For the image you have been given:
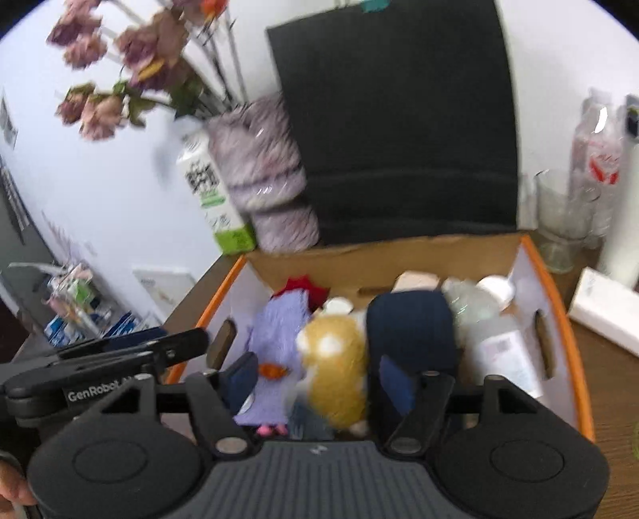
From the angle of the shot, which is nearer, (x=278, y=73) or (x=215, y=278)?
(x=278, y=73)

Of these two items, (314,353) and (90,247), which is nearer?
(314,353)

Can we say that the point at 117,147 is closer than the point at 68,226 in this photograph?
Yes

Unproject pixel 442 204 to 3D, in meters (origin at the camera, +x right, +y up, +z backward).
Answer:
(0.138, 0.094, -0.305)

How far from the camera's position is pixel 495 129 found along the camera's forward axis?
8.63 inches

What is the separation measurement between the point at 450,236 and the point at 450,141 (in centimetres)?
10.0

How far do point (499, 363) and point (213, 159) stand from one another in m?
0.450

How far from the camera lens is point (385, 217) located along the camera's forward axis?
35.1 cm

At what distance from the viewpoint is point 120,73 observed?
1.313 feet

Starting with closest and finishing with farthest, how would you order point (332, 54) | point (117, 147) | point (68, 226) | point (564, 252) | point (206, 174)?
point (332, 54), point (564, 252), point (206, 174), point (117, 147), point (68, 226)

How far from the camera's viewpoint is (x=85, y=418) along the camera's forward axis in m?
0.051

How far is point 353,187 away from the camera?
0.339 m

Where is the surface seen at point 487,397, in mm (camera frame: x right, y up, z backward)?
(50, -32, -73)

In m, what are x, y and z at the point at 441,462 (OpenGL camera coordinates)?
(0.024, -0.034, -0.048)

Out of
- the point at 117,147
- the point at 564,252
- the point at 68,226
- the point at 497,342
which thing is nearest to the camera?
the point at 497,342

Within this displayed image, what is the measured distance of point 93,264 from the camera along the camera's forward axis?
4.179ft

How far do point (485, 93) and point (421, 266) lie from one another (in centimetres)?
19.6

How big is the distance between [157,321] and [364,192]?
1378 millimetres

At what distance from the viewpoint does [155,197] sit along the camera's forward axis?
0.686m

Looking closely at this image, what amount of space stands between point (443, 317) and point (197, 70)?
15.09 inches

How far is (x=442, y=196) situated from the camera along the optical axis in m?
0.299

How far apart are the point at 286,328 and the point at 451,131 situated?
26.1 cm

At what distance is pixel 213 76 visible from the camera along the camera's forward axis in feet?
0.914
